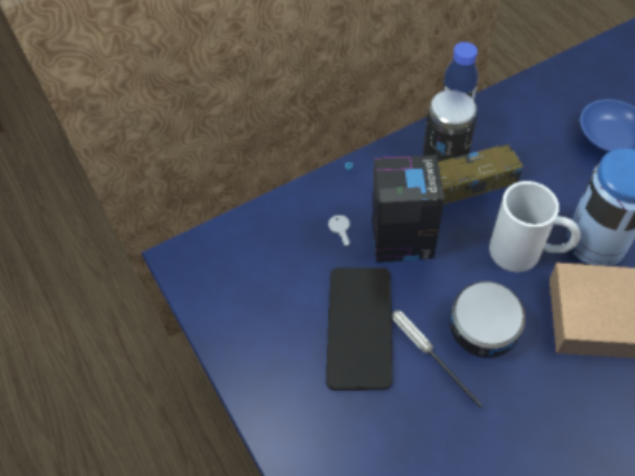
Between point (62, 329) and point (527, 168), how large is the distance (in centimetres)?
127.6

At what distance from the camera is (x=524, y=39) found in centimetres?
228.5

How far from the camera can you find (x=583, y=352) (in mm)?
760

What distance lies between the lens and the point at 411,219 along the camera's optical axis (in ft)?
2.528

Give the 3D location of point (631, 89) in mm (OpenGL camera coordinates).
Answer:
(495, 233, -996)

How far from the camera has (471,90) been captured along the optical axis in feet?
2.918

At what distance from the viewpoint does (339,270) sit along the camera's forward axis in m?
0.837

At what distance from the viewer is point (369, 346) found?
78.0 cm

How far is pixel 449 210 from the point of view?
2.911 ft

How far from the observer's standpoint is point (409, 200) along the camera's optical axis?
2.429ft

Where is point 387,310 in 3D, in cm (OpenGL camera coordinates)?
(8.6, -8.6, -80.3)

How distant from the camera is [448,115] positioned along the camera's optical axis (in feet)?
2.780

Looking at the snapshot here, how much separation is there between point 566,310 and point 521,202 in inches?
5.69

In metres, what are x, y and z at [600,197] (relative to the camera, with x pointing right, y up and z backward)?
(0.323, 0.045, -0.733)
